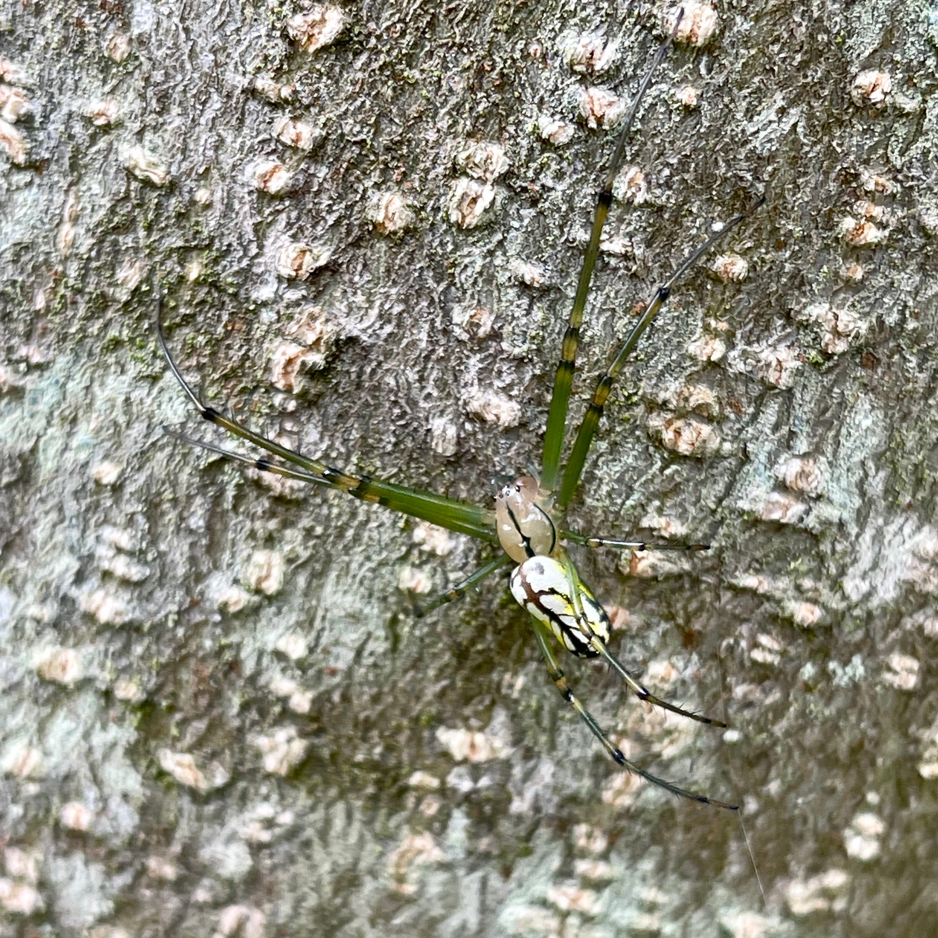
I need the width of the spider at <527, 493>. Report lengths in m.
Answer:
I'd say 0.02 m.
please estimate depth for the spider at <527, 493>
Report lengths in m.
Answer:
The depth is 0.04 m.
